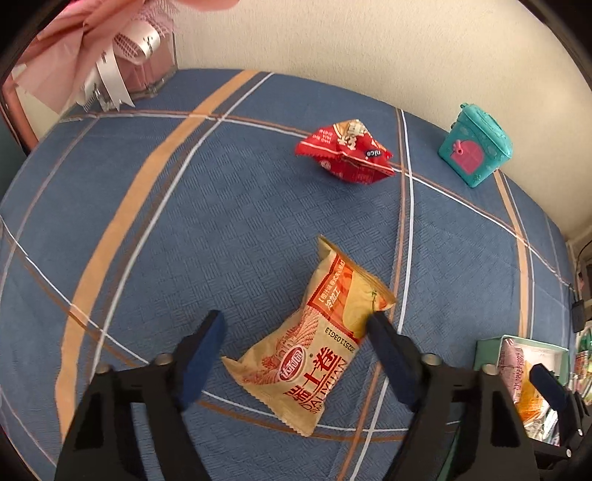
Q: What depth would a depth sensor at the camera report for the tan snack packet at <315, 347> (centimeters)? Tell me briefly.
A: About 9.9 cm from the camera.
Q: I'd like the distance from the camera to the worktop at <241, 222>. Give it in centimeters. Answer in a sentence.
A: The depth is 15.5 cm.
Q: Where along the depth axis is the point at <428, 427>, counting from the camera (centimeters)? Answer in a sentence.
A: It's 4.0 cm away.
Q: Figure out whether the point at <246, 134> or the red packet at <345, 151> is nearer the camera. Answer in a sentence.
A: The closer one is the red packet at <345, 151>.
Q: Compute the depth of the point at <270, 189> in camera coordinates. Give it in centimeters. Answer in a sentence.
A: I'd estimate 16.8 cm.
